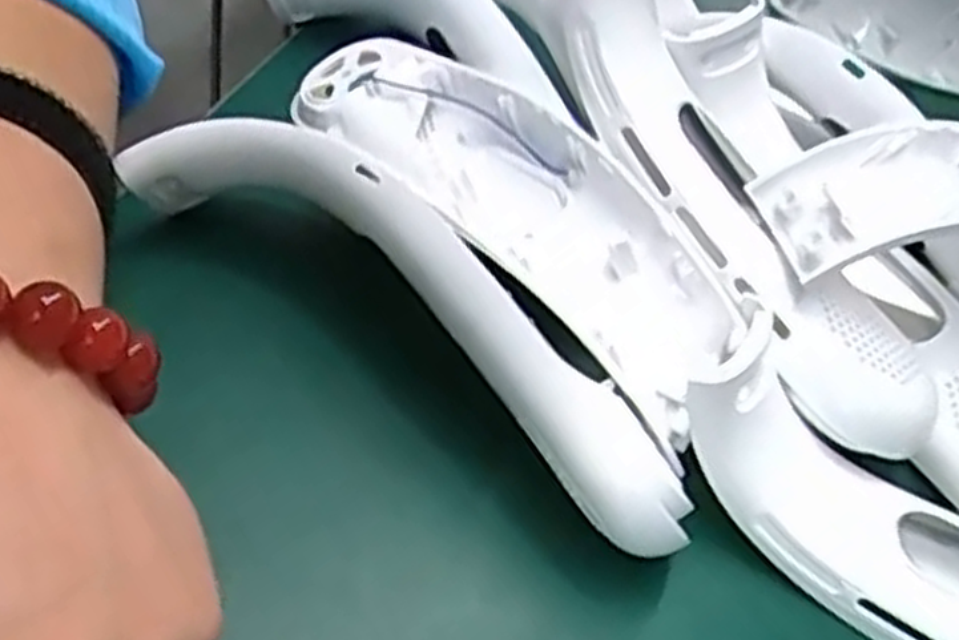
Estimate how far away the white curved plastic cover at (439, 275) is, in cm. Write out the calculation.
Edges: (138, 143), (686, 543)
Physical size: about 19.4 cm
Size in pixels = sqrt((686 - 138)^2 + (543 - 143)^2) = 678 px
Focal length: about 1050 px
Distance = focal length * physical size / size in pixels = 1050 * 19.4 / 678 = 30.0 cm
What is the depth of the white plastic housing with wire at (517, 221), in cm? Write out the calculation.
Edges: (351, 43), (716, 379)
Physical size: about 15.9 cm
Size in pixels = sqrt((716 - 351)^2 + (379 - 43)^2) = 496 px
Distance = focal length * physical size / size in pixels = 1050 * 15.9 / 496 = 33.7 cm
